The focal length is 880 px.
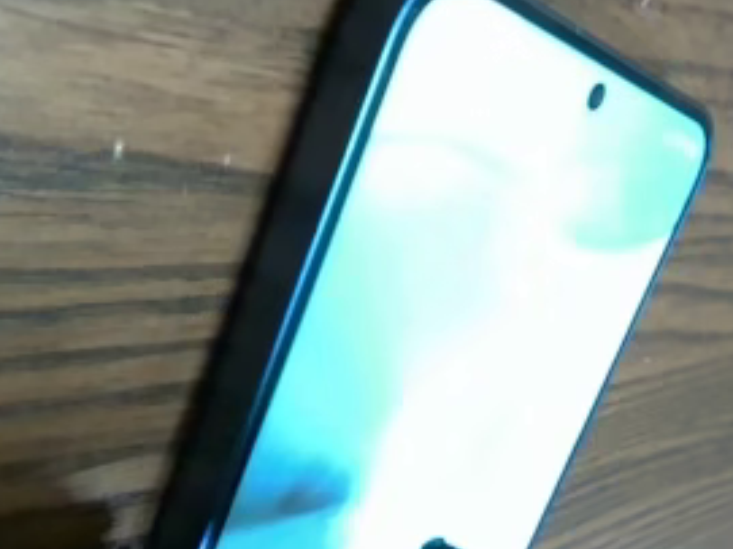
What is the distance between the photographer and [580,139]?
0.114 meters

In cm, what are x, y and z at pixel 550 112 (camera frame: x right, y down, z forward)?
(2.1, -1.9, 10.7)

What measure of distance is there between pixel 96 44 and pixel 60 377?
30mm

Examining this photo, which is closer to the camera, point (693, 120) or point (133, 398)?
point (133, 398)

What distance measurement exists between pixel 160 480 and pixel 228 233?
1.12 inches

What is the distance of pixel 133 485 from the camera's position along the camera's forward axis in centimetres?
9.0

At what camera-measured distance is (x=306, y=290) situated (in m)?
0.089

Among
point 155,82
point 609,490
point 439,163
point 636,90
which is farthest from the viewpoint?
point 609,490

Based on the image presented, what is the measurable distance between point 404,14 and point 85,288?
0.129ft

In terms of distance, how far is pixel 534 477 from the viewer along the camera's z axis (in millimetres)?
141

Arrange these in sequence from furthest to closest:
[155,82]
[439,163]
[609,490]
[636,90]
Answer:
[609,490] > [636,90] > [439,163] > [155,82]

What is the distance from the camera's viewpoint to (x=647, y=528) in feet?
0.725

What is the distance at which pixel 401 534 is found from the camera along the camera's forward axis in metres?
0.119

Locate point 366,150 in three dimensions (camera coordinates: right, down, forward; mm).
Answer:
(0, -12, 87)

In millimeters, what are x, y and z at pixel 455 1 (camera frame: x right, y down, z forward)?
(8, -27, 89)

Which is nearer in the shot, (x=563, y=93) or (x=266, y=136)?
(x=266, y=136)

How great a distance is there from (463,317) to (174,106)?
1.92 inches

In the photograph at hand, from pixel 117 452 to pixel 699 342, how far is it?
0.142m

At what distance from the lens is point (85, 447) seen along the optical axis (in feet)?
0.274

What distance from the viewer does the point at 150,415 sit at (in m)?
0.088

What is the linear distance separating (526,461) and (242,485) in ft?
0.189

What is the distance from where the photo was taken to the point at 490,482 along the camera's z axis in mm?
132

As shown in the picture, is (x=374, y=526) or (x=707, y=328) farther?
(x=707, y=328)
